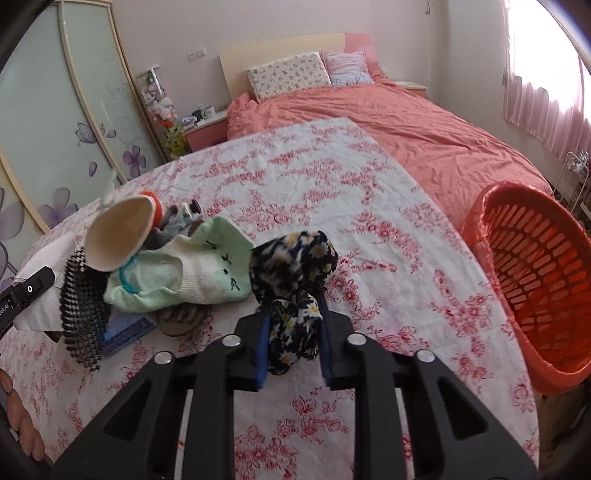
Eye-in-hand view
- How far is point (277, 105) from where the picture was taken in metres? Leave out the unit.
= 1.43
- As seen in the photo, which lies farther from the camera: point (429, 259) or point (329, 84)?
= point (329, 84)
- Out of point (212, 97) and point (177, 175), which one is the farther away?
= point (212, 97)
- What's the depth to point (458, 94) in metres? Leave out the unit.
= 1.78
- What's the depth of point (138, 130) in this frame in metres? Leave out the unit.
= 1.53
